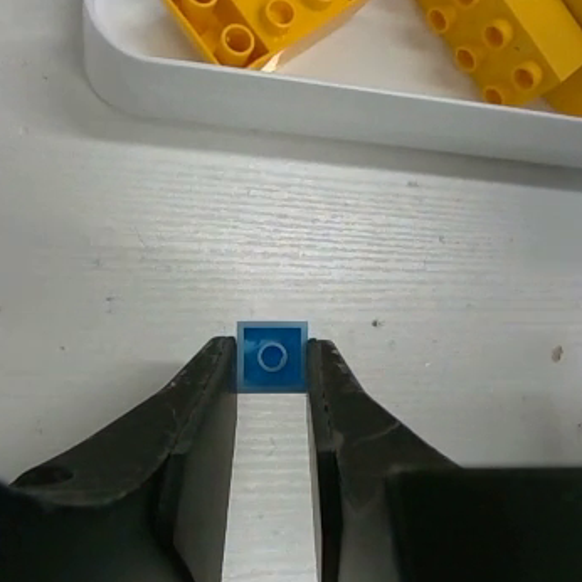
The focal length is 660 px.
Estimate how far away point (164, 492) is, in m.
0.070
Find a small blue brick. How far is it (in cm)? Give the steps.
Pixel: (268, 347)
Endpoints: (272, 322), (272, 391)
Apparent size = 391 - 322 = 69 px
True size ~ 1.5 cm
Depth = focal length * true size / apparent size = 660 * 1.5 / 69 = 14.3 cm
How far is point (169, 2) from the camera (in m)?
0.174
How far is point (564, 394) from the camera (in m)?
0.227
